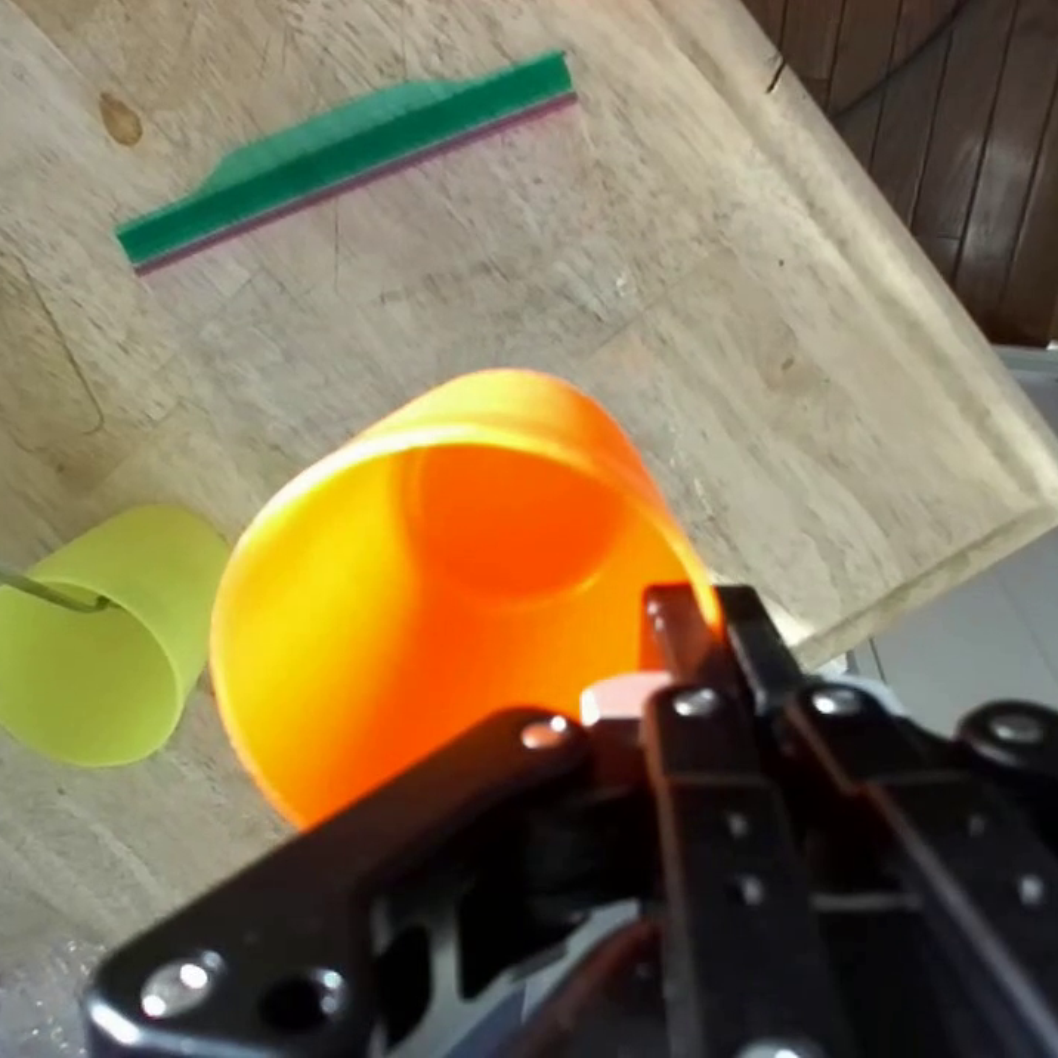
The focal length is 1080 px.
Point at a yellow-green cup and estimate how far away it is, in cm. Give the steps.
Pixel: (93, 637)
Opposite edges: (57, 550), (173, 734)
Apparent size = sqrt((173 - 57)**2 + (734 - 550)**2) = 218 px
Actual size ~ 7.3 cm
Depth = focal length * actual size / apparent size = 1080 * 7.3 / 218 = 36.2 cm
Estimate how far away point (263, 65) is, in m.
0.36
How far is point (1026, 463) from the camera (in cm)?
38.1
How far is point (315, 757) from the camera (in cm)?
18.6
